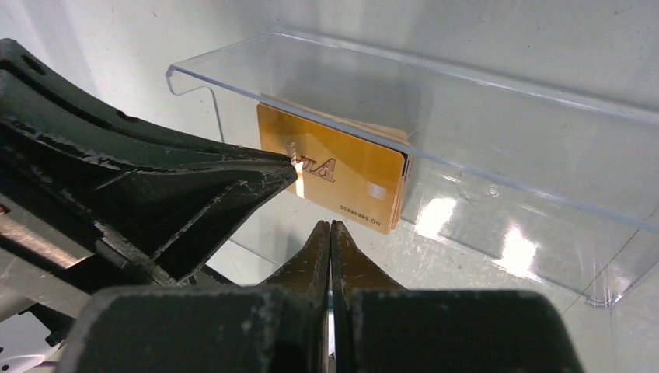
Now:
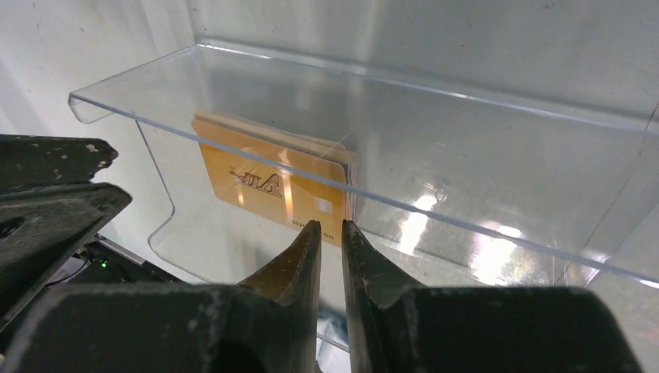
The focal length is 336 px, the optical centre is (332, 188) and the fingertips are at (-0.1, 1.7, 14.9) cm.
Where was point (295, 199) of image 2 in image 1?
[348, 184]
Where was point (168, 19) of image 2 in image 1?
[244, 8]
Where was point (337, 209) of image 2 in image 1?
[390, 195]
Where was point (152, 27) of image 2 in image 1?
[225, 15]
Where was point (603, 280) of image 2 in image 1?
[636, 292]
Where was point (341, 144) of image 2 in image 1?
[403, 133]
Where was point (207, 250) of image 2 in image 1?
[238, 234]
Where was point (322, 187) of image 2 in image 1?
[377, 173]
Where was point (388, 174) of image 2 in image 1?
[438, 166]
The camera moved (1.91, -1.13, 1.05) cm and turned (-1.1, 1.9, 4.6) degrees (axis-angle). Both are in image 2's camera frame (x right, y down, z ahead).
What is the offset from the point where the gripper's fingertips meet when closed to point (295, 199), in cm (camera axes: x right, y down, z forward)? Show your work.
In image 1: (348, 184)
Lens distortion: small
Corrected for the turn = (348, 184) rotated by (1.1, -1.9, -4.6) degrees = (336, 177)
Disparity in x = 336 − 295 = 41 px
Pixels from centre = 336 − 332 = 4 px
Depth = (focal length × move right − pixels from centre × move ahead) / disparity = (336 × 1.91 − 4 × 1.05) / 41 = (641.76 − 4.2) / 41 = 637.56 / 41 = 15.6 cm
Right of the camera = (x − centre x) × depth / focal length = (295 − 332) × 15.6 / 336 = -1.7 cm
Down from the camera = (y − centre y) × depth / focal length = (199 − 188) × 15.6 / 336 = 0.5 cm
Offset = (right, down, depth) − fingertips = (-1.7, 0.5, 15.6) − (-0.1, 1.7, 14.9) = (-1.6, -1.2, 0.7) cm
If I closed now, would that point be between the fingertips? maybe
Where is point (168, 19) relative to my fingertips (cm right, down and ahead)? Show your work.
In image 1: (244, 8)
Lens distortion: small
Corrected for the turn = (244, 8) rotated by (1.1, -1.9, -4.6) degrees = (216, 6)
Disparity in x = 216 − 168 = 48 px
Pixels from centre = 216 − 332 = -116 px
Depth = (focal length × move right − pixels from centre × move ahead) / disparity = (336 × 1.91 − (-116) × 1.05) / 48 = (641.76 − (-121.8)) / 48 = 763.56 / 48 = 15.9 cm
Right of the camera ≈ -7.9 cm
Down from the camera ≈ -8.1 cm
Offset = (right, down, depth) − fingertips = (-7.9, -8.1, 15.9) − (-0.1, 1.7, 14.9) = (-7.8, -9.8, 1.0) cm
If I closed now, would that point be between the fingertips? no
